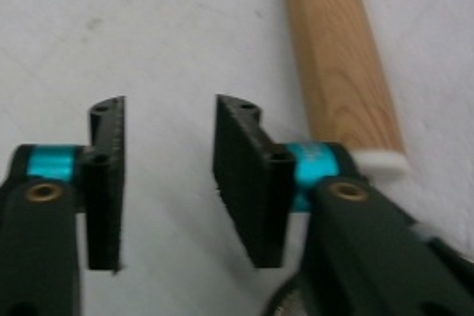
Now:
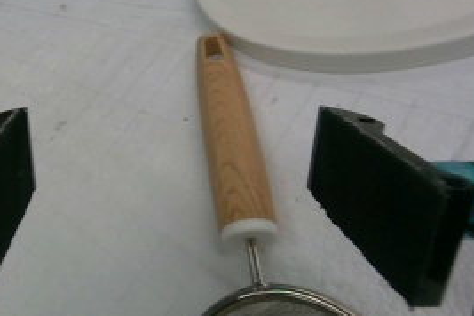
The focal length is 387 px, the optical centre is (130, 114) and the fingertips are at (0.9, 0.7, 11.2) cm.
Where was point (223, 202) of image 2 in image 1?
[329, 124]
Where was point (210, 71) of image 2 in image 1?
out of view
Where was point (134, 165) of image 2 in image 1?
[189, 73]
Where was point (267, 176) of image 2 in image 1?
[389, 91]
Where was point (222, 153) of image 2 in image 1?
[325, 57]
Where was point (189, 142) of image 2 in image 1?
[264, 44]
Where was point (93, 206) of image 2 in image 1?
[137, 123]
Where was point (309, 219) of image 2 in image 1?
[446, 151]
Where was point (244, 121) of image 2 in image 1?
[356, 13]
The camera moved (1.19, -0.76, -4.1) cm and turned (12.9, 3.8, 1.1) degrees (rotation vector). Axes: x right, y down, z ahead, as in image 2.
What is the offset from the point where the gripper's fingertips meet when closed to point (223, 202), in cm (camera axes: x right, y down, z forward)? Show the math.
In image 1: (329, 124)
Lens distortion: small
Without the rotation = (329, 124) rotated by (-12.9, -3.8, -1.1) degrees = (304, 208)
Shift in x = 304 - 223 = 81 px
Pixels from centre = 304 - 130 = 174 px
Depth = (focal length × move right - pixels from centre × move ahead) / shift = (387 × 1.19 - 174 × (-4.1)) / 81 = (460.53 - (-713.4)) / 81 = 1173.93 / 81 = 14.5 cm
Right of the camera = (x - centre x) × depth / focal length = (223 - 130) × 14.5 / 387 = 3.5 cm
Down from the camera = (y - centre y) × depth / focal length = (202 - 114) × 14.5 / 387 = 3.3 cm
From the fingertips = (right, down, depth) - fingertips = (3.5, 3.3, 14.5) - (0.9, 0.7, 11.2) = (2.6, 2.6, 3.3) cm
Would the fingertips close on that exact spot? no
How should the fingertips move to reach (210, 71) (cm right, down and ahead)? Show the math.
In image 1: out of view, so can't triangulate
Depth ≈ 19.5 cm
Right of the camera = (x - centre x) × depth / focal length = (210 - 130) × 19.5 / 387 = 4.0 cm
Down from the camera = (y - centre y) × depth / focal length = (71 - 114) × 19.5 / 387 = -2.2 cm
From the fingertips = (right, down, depth) - fingertips = (4.0, -2.2, 19.5) - (0.9, 0.7, 11.2) = (3.1, -2.9, 8.3) cm
Would the fingertips close on that exact spot? no
